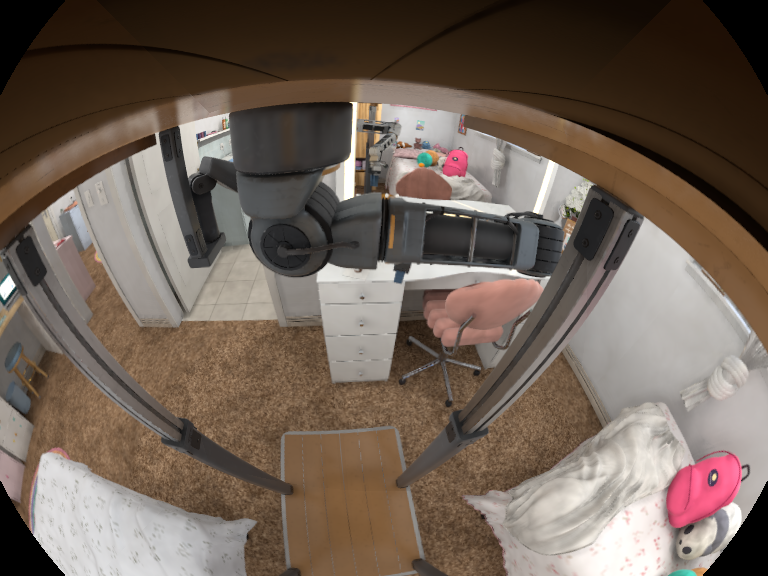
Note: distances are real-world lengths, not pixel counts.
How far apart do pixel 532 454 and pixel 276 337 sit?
180.7 cm

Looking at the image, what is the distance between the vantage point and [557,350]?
0.696 feet

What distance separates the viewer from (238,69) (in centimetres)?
10.0

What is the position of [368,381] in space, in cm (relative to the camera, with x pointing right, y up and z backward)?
(-9.3, -55.9, -147.8)

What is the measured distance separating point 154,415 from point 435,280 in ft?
3.284

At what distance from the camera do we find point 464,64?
0.094m

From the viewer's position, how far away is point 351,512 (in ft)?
2.625

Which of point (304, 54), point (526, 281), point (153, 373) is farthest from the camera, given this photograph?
point (153, 373)

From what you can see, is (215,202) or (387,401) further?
(215,202)

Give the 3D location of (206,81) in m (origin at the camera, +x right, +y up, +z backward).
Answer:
(-0.126, 0.146, -0.110)

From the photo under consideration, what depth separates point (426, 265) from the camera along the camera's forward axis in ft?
3.396

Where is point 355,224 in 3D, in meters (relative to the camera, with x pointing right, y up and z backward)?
(-0.034, 0.076, -0.302)

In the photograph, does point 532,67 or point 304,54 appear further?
point 304,54

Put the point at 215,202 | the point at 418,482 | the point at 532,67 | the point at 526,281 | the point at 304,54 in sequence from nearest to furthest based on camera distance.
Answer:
the point at 532,67 < the point at 304,54 < the point at 526,281 < the point at 418,482 < the point at 215,202

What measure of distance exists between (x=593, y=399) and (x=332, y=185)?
219.7 cm

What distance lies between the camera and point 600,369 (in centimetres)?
130.6

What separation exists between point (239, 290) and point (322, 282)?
1.464 meters

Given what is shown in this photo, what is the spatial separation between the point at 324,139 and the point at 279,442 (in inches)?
55.44

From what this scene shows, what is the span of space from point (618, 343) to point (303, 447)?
76.97 inches

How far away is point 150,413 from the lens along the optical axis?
0.229 metres

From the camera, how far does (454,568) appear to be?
0.656 meters

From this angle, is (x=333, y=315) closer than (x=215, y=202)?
Yes

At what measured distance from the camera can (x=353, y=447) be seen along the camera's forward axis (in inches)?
41.05
